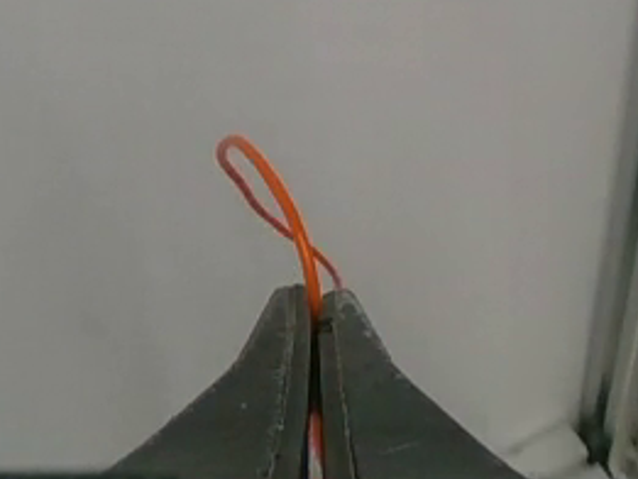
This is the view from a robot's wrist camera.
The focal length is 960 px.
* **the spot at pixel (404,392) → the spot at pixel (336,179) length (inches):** 9
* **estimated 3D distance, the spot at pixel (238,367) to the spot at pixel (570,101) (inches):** 10
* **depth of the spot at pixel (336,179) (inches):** 13
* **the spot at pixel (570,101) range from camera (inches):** 14
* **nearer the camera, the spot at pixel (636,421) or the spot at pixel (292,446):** spot at pixel (292,446)
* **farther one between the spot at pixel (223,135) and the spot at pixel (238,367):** spot at pixel (223,135)
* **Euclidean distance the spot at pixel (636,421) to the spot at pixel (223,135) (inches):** 13
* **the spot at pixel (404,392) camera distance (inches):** 4
